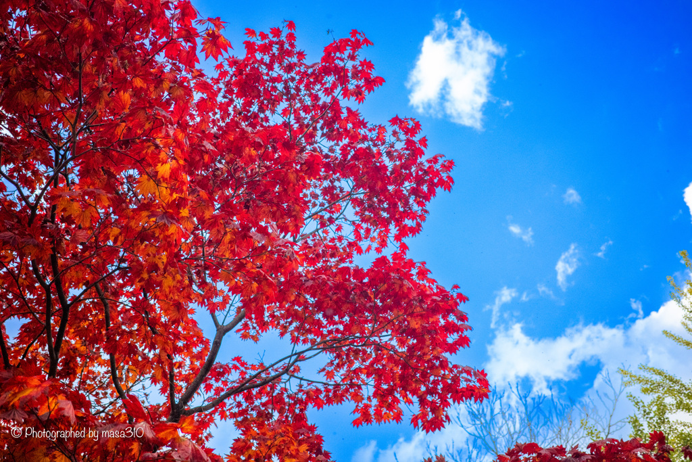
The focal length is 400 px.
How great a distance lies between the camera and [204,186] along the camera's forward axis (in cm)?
516

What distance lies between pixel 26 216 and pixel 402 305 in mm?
4987

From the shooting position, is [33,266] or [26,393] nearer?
[26,393]

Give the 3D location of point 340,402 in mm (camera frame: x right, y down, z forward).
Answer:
(-98, 3320, 7863)

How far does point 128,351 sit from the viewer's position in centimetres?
468

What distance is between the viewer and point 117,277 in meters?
5.44

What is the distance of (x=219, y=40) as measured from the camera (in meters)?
4.59

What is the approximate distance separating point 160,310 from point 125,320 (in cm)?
72

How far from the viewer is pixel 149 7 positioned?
4.15 metres

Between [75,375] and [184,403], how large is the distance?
165 cm

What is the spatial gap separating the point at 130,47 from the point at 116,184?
141 cm

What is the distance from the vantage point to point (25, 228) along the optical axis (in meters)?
3.83

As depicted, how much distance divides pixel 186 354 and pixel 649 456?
7796mm

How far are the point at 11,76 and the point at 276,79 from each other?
6.56 meters

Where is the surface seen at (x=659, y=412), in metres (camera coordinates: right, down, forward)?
(12.01, 6.95, 15.53)

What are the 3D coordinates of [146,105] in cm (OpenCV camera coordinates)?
(-179, -112, 364)

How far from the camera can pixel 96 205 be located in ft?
11.7

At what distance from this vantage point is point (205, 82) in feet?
13.7

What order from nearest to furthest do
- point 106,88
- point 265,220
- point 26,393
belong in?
point 26,393
point 106,88
point 265,220

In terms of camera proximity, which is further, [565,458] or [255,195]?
[255,195]

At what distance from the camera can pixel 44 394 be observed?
286 cm

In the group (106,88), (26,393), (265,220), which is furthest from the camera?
(265,220)

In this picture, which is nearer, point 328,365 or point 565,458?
point 565,458
